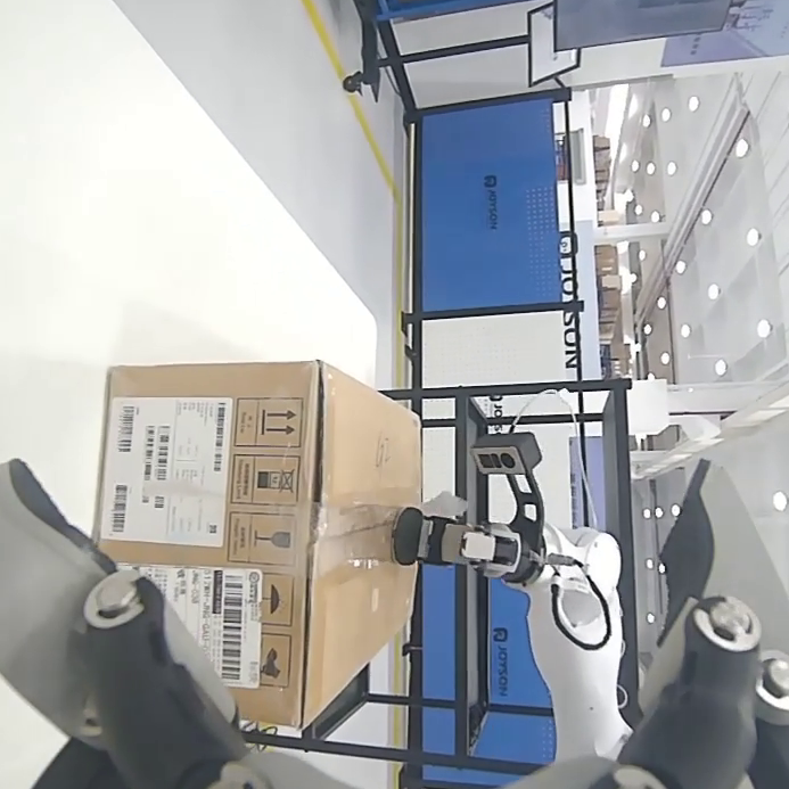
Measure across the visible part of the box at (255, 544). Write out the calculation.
True size ≈ 22.7 cm
Edges: (245, 719), (266, 364)
Size in the image = √((266 − 245)² + (719 − 364)²) = 356 px
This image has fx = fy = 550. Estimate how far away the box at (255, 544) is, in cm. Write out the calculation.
Distance = focal length × true size ÷ size in the image = 550 × 22.7 ÷ 356 = 35.1 cm
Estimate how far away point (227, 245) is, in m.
0.537
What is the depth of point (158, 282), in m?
0.439
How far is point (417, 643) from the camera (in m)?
3.378
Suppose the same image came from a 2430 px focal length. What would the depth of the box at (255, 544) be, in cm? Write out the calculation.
Distance = focal length × true size ÷ size in the image = 2430 × 22.7 ÷ 356 = 154.9 cm
